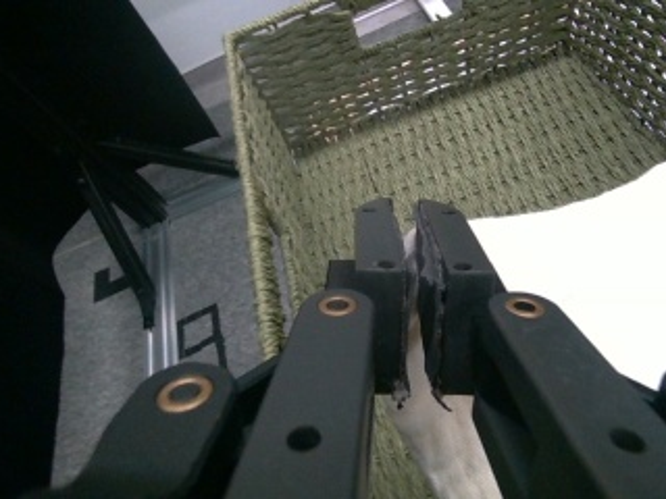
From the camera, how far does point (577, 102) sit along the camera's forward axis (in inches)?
12.85

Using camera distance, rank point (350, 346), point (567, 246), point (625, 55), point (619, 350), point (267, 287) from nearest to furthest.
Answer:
point (350, 346) → point (619, 350) → point (567, 246) → point (267, 287) → point (625, 55)

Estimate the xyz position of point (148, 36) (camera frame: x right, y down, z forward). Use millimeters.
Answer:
(-406, -475, 1042)

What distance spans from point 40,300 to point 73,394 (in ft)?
0.793

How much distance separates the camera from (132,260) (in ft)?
3.994

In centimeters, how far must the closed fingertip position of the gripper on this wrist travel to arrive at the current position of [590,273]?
6.8

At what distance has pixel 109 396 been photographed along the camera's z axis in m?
1.125

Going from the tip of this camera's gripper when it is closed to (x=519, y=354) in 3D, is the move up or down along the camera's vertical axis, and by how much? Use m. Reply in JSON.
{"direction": "down", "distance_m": 0.020}

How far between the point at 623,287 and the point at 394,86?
0.937 feet

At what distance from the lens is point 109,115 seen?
1.154 metres

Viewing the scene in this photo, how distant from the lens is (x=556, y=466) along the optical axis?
0.170ft

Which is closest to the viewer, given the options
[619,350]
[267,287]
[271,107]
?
[619,350]

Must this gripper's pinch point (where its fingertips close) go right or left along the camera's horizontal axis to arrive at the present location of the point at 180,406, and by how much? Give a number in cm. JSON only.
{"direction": "left", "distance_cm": 3.5}

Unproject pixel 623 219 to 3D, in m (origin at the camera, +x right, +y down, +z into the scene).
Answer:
(0.095, -0.010, 0.138)

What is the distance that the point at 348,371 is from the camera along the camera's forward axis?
62 millimetres

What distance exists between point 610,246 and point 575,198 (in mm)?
174

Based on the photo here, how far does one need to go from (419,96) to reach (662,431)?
0.366 meters

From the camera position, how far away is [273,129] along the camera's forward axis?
348 mm

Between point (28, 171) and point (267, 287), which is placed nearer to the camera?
point (267, 287)

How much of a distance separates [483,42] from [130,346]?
3.701ft

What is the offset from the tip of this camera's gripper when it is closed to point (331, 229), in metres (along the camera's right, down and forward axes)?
(-0.015, -0.010, 0.234)

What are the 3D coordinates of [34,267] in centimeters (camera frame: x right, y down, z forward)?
(-71.7, 4.3, 115.6)

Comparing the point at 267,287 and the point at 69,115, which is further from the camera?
the point at 69,115

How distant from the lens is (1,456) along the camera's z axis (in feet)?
2.946

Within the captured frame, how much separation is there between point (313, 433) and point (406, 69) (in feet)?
1.146

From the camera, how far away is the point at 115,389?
3.707 ft

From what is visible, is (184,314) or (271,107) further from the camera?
(184,314)
